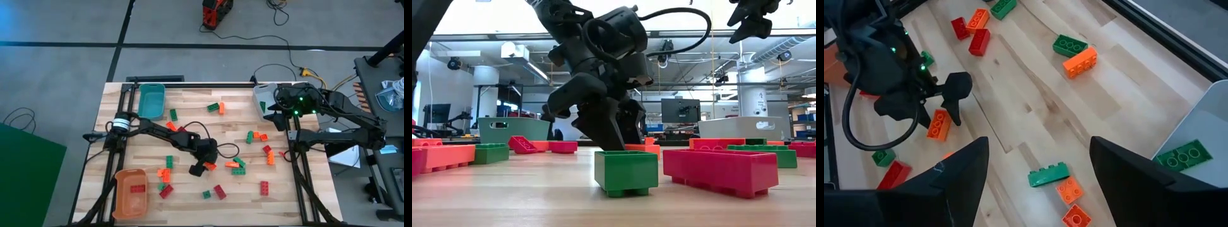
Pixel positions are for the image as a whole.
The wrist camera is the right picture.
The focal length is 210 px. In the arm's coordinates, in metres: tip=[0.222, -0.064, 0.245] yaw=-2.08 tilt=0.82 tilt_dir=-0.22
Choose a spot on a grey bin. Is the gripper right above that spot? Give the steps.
Grey bin: at (1203, 142)
Spot straight below the gripper: (1075, 183)
Gap right in the picture ≈ 0.193 m
Gap up in the picture ≈ 0.057 m
Picture right, in the arm's axes = (cos(yaw), sin(yaw)) = (cos(-2.08), sin(-2.08)) = (-0.487, -0.873)
Picture up, in the arm's axes = (-sin(yaw), cos(yaw)) = (0.873, -0.487)
Move = gap right × picture right + gap up × picture up = 0.193 × (-0.487, -0.873) + 0.057 × (0.873, -0.487) = (-0.044, -0.196) m
Goal = tip + move = (0.222, -0.064) + (-0.044, -0.196) = (0.178, -0.260) m
Length of the move = √((-0.044)² + (-0.196)²) = 0.201 m
Lined up (within 0.02 m)? 0.201 ≥ 0.02, so no
